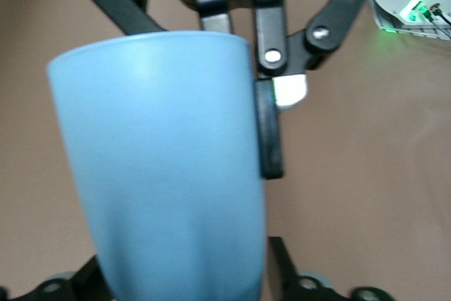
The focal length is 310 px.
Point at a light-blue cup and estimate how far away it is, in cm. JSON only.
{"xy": [154, 107], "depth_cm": 8.4}
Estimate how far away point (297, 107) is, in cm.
60.7
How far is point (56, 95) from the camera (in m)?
0.094
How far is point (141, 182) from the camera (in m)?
0.088
